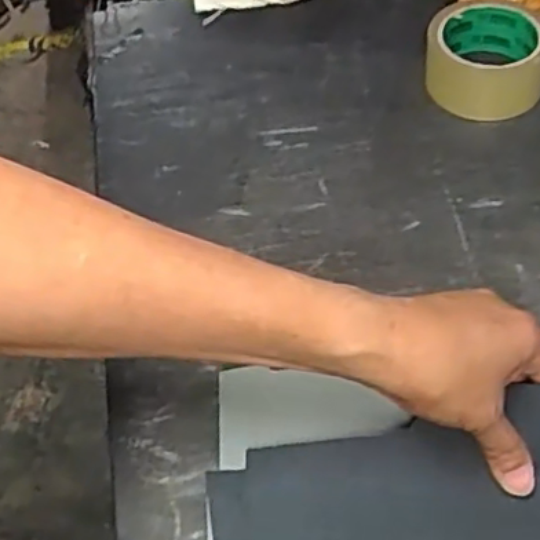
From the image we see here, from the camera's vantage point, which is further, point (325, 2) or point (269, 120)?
point (325, 2)

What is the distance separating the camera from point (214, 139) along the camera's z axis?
618 millimetres

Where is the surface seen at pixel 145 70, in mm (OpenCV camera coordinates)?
(-110, -175, 676)

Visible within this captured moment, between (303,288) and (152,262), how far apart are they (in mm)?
71

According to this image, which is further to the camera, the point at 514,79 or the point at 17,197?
the point at 514,79

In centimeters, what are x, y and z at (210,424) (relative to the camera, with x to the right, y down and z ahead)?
(-3.6, 9.2, 47.1)

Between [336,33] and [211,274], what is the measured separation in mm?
413

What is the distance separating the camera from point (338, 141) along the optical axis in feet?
1.997

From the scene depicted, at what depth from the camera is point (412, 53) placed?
2.112 feet

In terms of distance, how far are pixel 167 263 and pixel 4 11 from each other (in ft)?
7.501

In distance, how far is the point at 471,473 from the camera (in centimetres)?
43.0

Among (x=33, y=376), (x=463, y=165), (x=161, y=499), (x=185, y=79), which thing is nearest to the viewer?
(x=161, y=499)

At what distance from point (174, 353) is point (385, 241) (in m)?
0.226

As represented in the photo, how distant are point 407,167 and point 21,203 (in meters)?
0.335

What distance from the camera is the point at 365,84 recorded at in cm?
63.3

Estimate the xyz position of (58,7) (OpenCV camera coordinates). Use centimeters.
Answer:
(-62.7, -77.9, 228.6)

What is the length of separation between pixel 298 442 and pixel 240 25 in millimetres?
418

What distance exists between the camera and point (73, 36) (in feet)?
7.254

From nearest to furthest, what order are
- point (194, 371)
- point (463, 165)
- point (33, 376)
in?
point (194, 371) < point (463, 165) < point (33, 376)

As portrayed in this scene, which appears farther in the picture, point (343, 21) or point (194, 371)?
point (343, 21)

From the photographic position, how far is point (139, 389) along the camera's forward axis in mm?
492

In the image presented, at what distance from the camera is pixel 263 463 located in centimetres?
45.1

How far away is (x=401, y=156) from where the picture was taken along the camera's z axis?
23.26 inches
